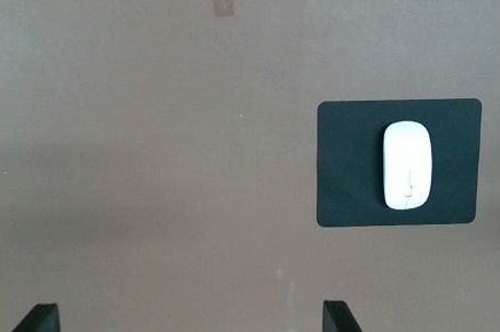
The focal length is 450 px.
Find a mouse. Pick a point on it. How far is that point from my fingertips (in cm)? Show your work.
Where the fingertips would meet: at (193, 310), depth: about 16.4 cm
Mouse: at (406, 166), depth: about 54.3 cm
Forward = object depth - fingertip depth = 54.3 - 16.4 = 37.9 cm
Right of the fingertips: about 23.7 cm
Down from the fingertips: about -3.2 cm
Straight-line distance = sqrt(forward^2 + right^2 + down^2) = sqrt(37.9^2 + 23.7^2 + (-3.2)^2) = 44.8 cm
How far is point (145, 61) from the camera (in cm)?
54.2
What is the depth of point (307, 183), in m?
0.57
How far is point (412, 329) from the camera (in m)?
0.60
